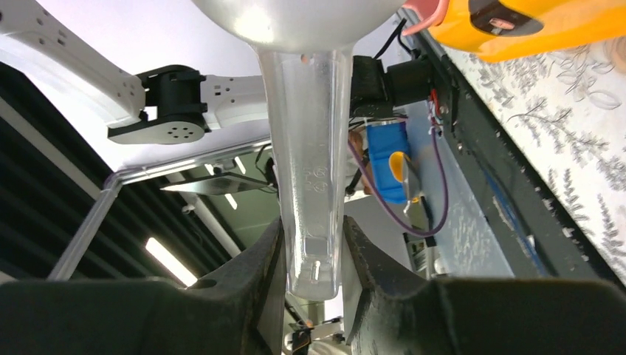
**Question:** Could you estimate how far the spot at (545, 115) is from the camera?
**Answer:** About 22.0 centimeters from the camera.

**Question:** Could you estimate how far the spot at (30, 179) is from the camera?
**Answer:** About 187.3 centimeters from the camera.

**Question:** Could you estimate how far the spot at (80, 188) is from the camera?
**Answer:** About 216.2 centimeters from the camera.

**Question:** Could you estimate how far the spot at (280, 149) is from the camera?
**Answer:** About 9.2 centimeters from the camera.

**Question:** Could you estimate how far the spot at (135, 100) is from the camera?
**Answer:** About 42.2 centimeters from the camera.

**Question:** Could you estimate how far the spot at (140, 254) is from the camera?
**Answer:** About 252.9 centimeters from the camera.

